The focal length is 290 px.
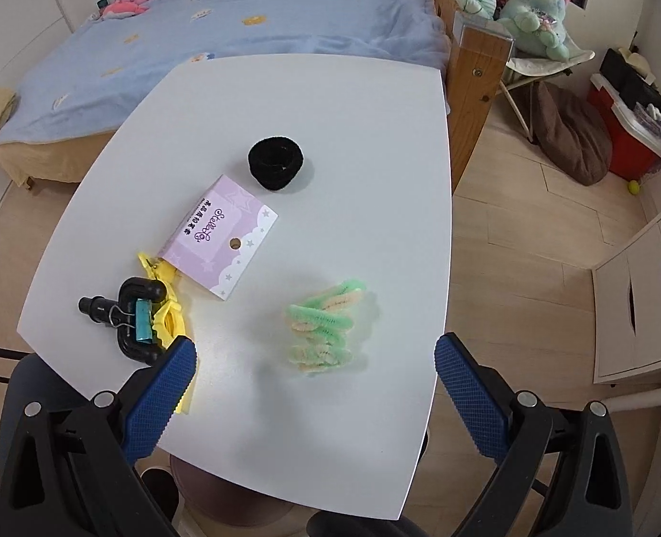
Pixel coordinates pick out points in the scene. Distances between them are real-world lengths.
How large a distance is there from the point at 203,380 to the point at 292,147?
0.509ft

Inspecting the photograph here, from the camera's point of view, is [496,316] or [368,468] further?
[496,316]

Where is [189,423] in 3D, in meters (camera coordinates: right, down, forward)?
(-0.077, 0.088, 0.135)

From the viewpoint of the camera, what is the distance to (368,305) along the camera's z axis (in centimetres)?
15.9

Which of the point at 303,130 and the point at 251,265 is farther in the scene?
the point at 303,130

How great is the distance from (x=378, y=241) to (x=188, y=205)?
0.443 feet

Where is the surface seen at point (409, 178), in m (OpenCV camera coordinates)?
(0.056, -0.062, 0.193)

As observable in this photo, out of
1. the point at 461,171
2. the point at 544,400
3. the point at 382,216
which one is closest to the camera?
the point at 382,216

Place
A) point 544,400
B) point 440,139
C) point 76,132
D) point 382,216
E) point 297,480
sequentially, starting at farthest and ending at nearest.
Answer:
point 544,400, point 76,132, point 440,139, point 382,216, point 297,480

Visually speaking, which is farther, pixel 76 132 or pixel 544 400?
pixel 544 400

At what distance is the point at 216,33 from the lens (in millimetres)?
489

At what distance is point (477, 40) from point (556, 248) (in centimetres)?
72.5

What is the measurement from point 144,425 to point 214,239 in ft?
0.381

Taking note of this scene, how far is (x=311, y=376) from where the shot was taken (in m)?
0.146

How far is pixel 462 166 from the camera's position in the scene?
39.7cm

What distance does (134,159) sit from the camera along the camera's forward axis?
219mm

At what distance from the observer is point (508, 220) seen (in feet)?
2.386

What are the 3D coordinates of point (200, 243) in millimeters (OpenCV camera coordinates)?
(-74, -14, 155)

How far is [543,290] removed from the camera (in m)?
0.645

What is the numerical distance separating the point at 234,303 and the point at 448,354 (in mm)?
117

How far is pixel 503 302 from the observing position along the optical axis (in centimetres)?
64.0

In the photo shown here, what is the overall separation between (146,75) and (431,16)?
547 millimetres

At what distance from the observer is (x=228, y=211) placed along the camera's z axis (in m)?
0.164
